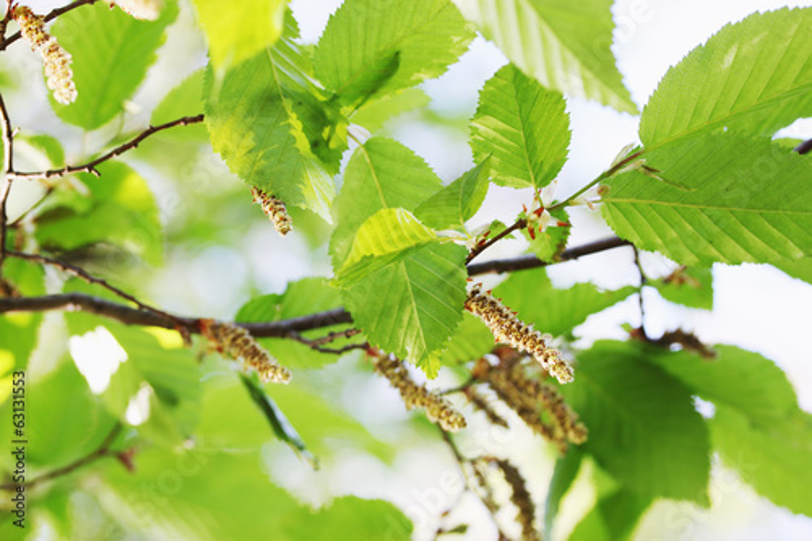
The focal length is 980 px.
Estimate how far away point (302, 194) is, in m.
0.294
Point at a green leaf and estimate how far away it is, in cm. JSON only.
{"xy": [278, 125], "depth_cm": 29.6}
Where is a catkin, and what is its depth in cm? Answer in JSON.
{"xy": [517, 332], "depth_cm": 29.1}
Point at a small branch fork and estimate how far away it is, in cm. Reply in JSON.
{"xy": [106, 156], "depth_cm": 34.2}
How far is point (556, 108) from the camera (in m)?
0.288
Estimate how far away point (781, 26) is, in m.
0.277
